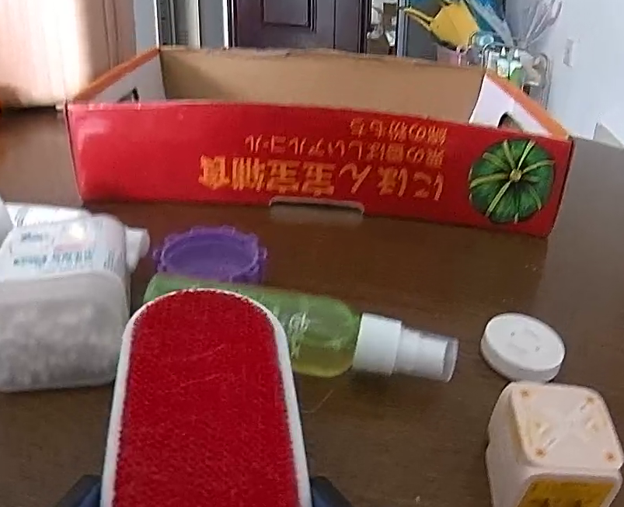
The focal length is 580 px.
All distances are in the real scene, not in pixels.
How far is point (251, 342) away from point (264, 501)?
0.180 ft

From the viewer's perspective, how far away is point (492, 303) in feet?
0.988

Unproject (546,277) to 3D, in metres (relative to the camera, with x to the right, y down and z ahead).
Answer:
(0.143, 0.010, 0.332)

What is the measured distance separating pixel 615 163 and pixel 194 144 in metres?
0.462

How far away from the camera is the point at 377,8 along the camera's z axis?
4356mm

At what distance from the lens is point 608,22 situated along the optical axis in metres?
1.369

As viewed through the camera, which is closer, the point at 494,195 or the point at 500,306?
the point at 500,306

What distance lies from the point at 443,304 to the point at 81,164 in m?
0.245

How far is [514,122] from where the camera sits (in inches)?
17.87

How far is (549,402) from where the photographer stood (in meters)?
0.187

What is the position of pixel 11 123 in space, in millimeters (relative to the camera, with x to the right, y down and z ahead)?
(-312, -151, 552)

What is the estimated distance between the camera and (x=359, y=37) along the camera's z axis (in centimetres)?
459.1

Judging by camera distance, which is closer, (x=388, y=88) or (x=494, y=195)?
(x=494, y=195)

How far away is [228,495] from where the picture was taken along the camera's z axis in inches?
4.66

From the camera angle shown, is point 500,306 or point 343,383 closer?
point 343,383

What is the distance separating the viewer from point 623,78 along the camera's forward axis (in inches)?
50.30

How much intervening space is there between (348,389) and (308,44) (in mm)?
4819
